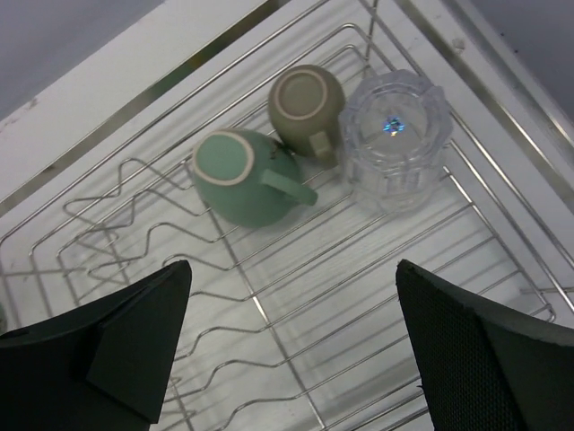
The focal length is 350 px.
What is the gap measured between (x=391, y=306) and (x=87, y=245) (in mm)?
324

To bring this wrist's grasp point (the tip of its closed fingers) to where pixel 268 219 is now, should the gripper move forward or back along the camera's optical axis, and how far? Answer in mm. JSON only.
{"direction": "forward", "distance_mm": 144}

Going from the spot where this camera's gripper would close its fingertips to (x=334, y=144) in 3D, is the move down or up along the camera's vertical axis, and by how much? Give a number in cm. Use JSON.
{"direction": "up", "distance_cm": 7.7}

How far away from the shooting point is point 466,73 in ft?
1.036

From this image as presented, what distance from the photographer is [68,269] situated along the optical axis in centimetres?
38.7

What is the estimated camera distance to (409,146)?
20.7 cm

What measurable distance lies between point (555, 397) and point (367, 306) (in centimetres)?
25.1

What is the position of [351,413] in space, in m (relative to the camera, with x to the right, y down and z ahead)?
(0.048, 0.161, 0.294)

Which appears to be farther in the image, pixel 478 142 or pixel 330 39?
pixel 330 39

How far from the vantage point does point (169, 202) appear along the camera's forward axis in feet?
1.205

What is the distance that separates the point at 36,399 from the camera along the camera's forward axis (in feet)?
0.206

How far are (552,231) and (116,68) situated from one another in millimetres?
480

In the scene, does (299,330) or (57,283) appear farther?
(57,283)

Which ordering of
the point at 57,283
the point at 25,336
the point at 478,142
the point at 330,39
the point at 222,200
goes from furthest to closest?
the point at 57,283
the point at 330,39
the point at 222,200
the point at 478,142
the point at 25,336

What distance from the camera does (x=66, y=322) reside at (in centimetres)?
8.3

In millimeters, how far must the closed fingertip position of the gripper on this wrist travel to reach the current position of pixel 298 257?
179

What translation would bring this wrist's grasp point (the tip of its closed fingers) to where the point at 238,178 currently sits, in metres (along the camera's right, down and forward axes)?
(-0.039, -0.049, 0.107)

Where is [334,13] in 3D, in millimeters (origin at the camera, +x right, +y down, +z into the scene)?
(41, -209, 354)

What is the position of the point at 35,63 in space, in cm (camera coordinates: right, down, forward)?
(-32.9, -20.0, 44.3)

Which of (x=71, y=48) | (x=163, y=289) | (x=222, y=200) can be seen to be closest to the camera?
(x=163, y=289)

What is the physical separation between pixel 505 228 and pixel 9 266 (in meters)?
0.524

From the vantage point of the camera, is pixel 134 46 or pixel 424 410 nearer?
pixel 424 410

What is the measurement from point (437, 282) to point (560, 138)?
272 mm

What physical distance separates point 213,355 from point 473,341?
0.291 metres

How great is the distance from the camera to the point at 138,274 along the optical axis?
36.5 centimetres

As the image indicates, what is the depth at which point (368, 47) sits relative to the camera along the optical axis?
31.1 cm

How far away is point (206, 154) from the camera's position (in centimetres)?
26.5
